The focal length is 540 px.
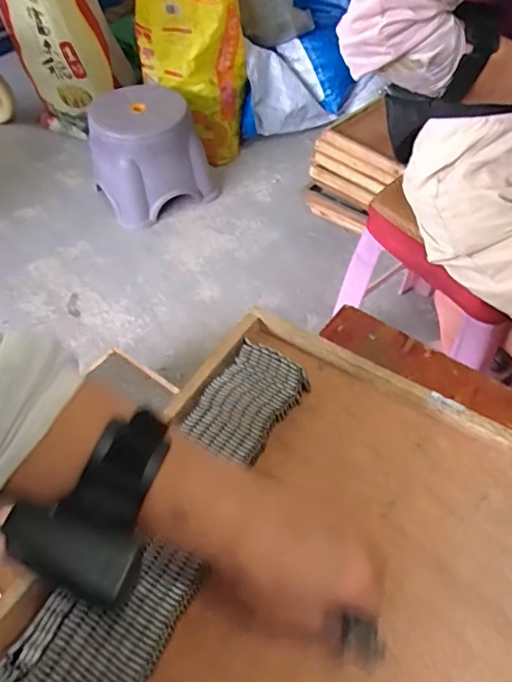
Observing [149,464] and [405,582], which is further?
[405,582]

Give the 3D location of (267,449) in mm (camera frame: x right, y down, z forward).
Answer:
(10, 89, 456)

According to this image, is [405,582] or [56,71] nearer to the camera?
[405,582]

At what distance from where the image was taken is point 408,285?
130.5cm

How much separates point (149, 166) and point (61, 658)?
1216 millimetres

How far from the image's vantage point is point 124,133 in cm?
130.9

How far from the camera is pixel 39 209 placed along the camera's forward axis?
5.014 ft

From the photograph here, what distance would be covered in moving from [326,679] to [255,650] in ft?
0.159

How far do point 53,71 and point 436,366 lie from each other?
4.448 ft

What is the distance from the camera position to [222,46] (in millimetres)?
1463

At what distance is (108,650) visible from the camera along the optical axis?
360mm

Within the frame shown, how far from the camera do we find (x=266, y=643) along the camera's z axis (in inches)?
14.45

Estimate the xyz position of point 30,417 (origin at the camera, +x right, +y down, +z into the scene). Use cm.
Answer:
(-11.5, 3.9, 28.9)

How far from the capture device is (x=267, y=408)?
46.0 centimetres

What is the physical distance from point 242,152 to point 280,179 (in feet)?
0.556

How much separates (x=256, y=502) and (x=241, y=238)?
3.940 feet

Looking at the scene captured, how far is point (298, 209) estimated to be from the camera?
4.916ft

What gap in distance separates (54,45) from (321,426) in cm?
131.8

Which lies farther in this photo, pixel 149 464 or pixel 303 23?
pixel 303 23

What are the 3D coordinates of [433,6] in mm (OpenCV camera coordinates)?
(152, -285, 439)

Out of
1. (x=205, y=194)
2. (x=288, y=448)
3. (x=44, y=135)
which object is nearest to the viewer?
(x=288, y=448)

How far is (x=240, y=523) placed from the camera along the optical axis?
1.003 ft

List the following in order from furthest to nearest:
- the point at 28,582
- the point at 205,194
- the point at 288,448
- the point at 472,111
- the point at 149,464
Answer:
the point at 205,194 → the point at 472,111 → the point at 288,448 → the point at 28,582 → the point at 149,464
